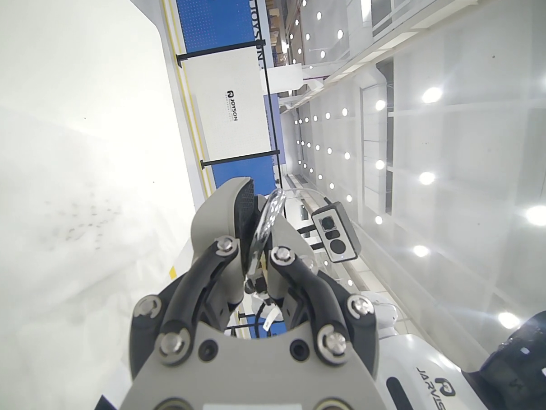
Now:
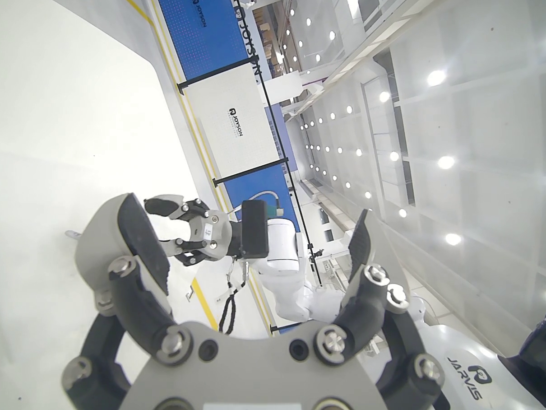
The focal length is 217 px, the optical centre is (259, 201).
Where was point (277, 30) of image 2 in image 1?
[286, 18]
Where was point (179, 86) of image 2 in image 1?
[178, 57]
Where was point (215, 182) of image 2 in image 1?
[202, 164]
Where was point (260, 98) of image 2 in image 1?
[261, 85]
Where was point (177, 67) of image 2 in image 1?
[178, 38]
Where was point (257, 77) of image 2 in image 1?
[260, 63]
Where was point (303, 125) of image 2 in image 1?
[297, 119]
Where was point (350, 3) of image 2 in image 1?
[363, 5]
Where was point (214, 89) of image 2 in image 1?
[214, 67]
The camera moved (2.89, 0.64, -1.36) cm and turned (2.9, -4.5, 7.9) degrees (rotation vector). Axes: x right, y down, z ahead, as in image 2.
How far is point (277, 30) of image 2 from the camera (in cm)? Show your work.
Same point in image 1: (286, 18)
Lens distortion: too large to triangulate
Estimated depth ≈ 930.8 cm
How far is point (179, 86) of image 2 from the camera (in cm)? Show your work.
Same point in image 1: (178, 57)
Lens distortion: too large to triangulate
Estimated depth ≈ 298.8 cm
